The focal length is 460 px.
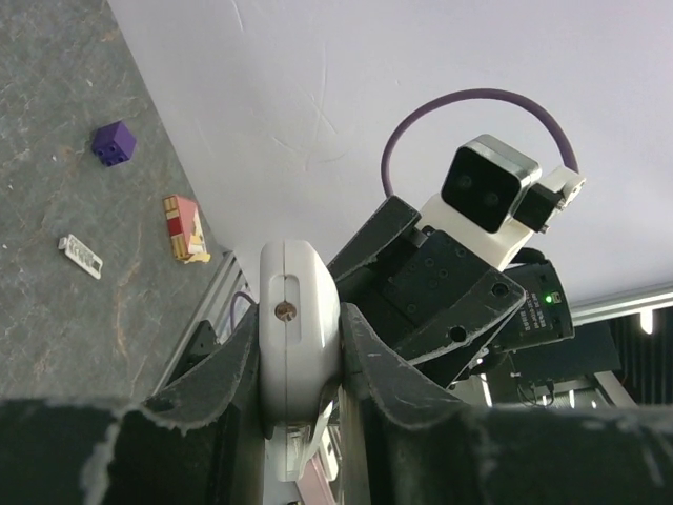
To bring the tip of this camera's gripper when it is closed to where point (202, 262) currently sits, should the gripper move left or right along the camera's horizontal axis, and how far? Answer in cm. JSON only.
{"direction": "left", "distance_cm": 20.4}

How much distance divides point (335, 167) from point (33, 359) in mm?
533

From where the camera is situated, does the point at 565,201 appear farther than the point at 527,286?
No

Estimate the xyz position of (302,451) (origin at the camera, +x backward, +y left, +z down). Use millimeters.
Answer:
(-117, 9, 52)

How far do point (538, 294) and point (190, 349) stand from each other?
1.485 feet

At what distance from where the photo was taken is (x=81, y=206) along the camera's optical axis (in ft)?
1.52

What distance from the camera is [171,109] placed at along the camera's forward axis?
28.20 inches

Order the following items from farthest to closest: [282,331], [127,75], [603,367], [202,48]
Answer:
1. [603,367]
2. [202,48]
3. [127,75]
4. [282,331]

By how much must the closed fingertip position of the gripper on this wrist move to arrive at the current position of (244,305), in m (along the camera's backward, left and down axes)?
(-0.680, 0.160, 0.079)

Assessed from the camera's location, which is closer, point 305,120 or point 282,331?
point 282,331

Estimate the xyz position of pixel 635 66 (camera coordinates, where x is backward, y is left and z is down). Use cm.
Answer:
(-68.4, -43.5, -27.1)

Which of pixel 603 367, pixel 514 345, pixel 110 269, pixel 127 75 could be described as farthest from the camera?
pixel 603 367

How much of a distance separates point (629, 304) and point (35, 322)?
91.2cm

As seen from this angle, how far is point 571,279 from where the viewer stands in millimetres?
847

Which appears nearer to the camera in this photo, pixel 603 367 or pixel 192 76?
pixel 192 76

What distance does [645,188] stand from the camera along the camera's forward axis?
0.77 metres

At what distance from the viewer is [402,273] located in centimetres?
25.7

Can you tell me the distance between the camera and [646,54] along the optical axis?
2.220ft

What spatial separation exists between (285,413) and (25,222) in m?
0.40

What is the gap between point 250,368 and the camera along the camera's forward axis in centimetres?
9.3

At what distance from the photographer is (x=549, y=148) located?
0.75m

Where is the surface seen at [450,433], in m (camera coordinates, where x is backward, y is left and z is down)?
(-0.041, -0.010, 0.016)

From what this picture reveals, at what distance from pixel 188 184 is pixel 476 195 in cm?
58.0

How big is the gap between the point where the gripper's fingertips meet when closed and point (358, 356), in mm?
53

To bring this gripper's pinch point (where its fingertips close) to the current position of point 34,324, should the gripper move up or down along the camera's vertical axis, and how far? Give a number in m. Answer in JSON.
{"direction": "down", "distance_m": 0.042}

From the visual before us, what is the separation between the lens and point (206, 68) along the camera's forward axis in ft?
2.29

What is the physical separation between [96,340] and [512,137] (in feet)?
2.17
